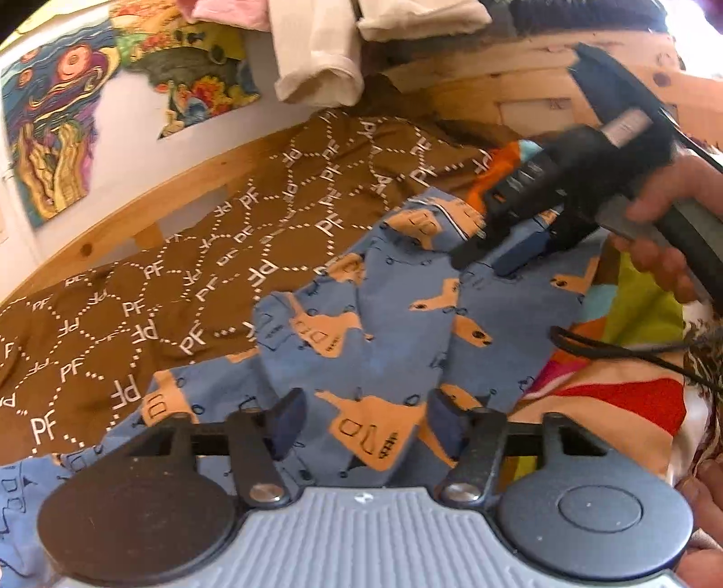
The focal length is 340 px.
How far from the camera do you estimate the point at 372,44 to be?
514 mm

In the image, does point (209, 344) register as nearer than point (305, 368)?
No

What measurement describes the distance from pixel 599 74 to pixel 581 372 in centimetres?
19.1

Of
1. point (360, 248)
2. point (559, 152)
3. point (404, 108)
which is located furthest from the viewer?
point (404, 108)

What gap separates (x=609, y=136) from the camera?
134 mm

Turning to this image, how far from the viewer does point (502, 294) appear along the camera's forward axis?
0.25 metres

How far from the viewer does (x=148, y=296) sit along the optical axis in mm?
393

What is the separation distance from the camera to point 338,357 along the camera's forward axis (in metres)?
0.24

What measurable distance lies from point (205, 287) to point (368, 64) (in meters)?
0.58

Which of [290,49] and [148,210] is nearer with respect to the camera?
[290,49]

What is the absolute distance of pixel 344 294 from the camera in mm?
304

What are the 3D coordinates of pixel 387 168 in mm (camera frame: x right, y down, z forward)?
(28, -189, 407)

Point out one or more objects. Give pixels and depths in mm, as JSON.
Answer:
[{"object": "brown patterned bedspread", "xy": [136, 294], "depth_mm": 387}, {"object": "pants", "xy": [389, 317], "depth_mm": 277}]

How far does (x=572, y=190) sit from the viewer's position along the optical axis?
6.33 inches

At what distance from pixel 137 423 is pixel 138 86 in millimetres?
606

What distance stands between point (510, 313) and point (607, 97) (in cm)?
17.2

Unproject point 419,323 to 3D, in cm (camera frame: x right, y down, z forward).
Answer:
(4.1, 0.7, 25.5)

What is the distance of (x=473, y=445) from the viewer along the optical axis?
0.252 ft
